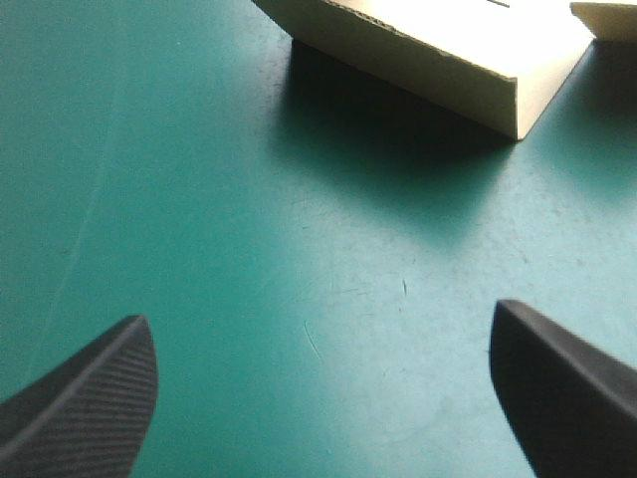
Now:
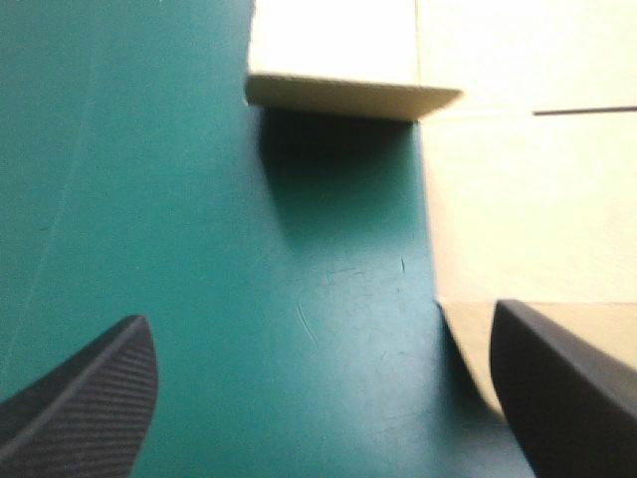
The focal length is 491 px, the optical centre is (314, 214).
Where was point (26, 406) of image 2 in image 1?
on the gripper
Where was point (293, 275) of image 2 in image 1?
[300, 295]
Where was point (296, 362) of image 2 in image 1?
[302, 378]
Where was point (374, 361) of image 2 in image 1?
[377, 378]
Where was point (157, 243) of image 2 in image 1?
[173, 263]
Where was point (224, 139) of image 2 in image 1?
[237, 168]
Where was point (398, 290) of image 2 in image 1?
[400, 310]
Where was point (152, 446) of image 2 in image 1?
[163, 456]
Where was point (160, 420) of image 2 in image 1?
[171, 432]
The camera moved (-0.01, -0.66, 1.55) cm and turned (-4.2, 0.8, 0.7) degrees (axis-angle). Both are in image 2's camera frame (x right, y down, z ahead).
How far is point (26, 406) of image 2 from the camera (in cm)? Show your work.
Match in image 1: it moves with the camera, so can't triangulate
Estimated depth: about 8.0 cm
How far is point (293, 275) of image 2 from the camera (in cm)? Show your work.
Match in image 1: (300, 295)
Lens distortion: small
Without the rotation = (300, 295) rotated by (4.2, -0.8, -0.7) degrees = (294, 259)
Disparity in y = 259 - 275 = -16 px
Pixels from centre = 259 - 214 = 45 px
Depth = (focal length * move down - pixels from centre * move ahead) / disparity = (491 * (-0.66) - 45 * 1.55) / (-16) = (-324.06 - 69.75) / (-16) = -393.81 / (-16) = 24.6 cm
